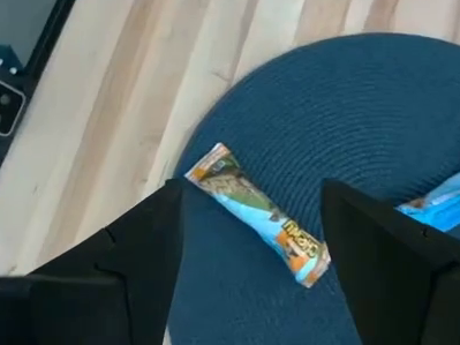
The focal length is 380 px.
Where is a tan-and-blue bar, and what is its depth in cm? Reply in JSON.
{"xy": [258, 214], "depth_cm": 29.1}
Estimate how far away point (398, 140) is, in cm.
31.8
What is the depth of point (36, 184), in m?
0.34
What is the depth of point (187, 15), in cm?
37.4
